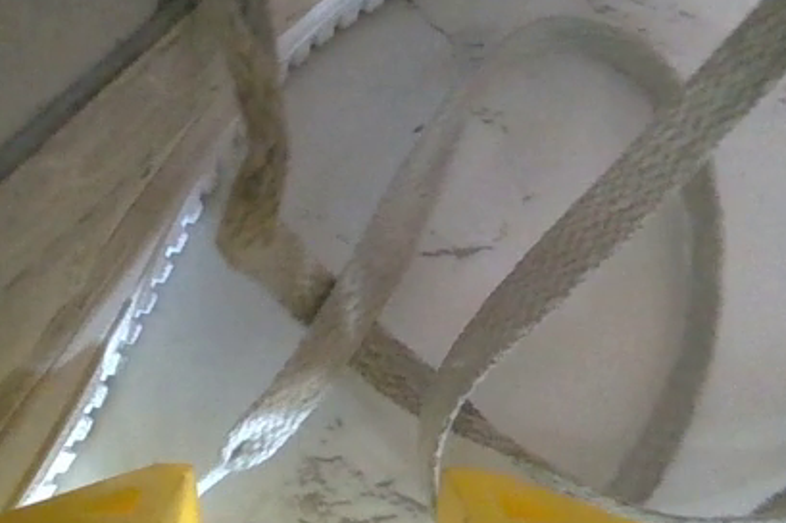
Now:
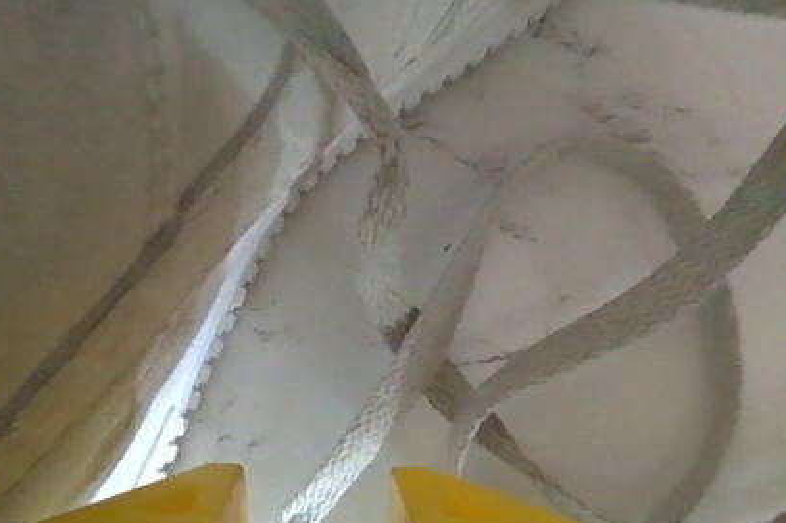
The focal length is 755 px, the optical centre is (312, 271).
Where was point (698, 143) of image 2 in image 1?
[702, 49]
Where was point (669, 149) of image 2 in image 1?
[670, 51]
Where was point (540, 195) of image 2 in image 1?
[522, 81]
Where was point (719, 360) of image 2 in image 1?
[695, 287]
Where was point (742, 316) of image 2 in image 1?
[725, 243]
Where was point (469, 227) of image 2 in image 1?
[438, 105]
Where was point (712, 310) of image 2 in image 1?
[693, 232]
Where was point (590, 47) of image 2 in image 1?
out of view
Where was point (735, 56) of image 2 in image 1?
out of view
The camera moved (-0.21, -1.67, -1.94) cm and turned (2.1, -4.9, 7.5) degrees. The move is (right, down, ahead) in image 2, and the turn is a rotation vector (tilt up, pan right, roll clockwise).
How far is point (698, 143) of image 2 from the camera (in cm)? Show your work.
Same point in image 1: (702, 49)
Lens distortion: small
With the camera's turn undone = (702, 49) rotated by (-2.1, 4.9, -7.5) degrees = (750, 14)
Disparity in y = 14 - 143 = -129 px
Pixels from centre = 14 - 271 = -257 px
Depth = (focal length * move down - pixels from centre * move ahead) / disparity = (755 * (-1.67) - (-257) * (-1.94)) / (-129) = (-1260.85 - 498.58) / (-129) = -1759.43 / (-129) = 13.6 cm
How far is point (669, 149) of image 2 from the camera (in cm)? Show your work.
Same point in image 1: (670, 51)
Lens distortion: small
With the camera's turn undone = (670, 51) rotated by (-2.1, 4.9, -7.5) degrees = (716, 21)
Disparity in y = 21 - 149 = -128 px
Pixels from centre = 21 - 271 = -250 px
Depth = (focal length * move down - pixels from centre * move ahead) / disparity = (755 * (-1.67) - (-250) * (-1.94)) / (-128) = (-1260.85 - 485) / (-128) = -1745.85 / (-128) = 13.6 cm
